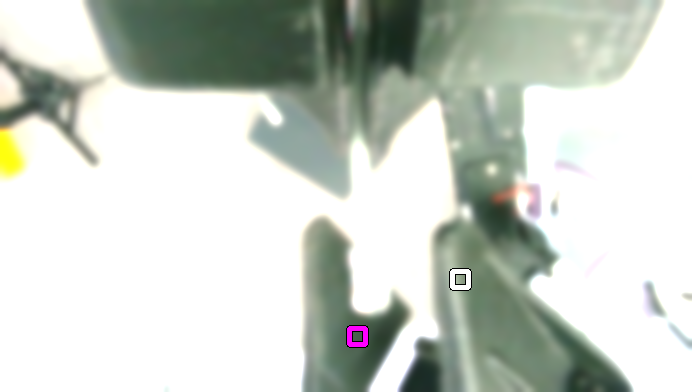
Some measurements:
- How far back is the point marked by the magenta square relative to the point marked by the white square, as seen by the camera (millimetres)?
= 68
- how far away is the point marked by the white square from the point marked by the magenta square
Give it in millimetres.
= 84
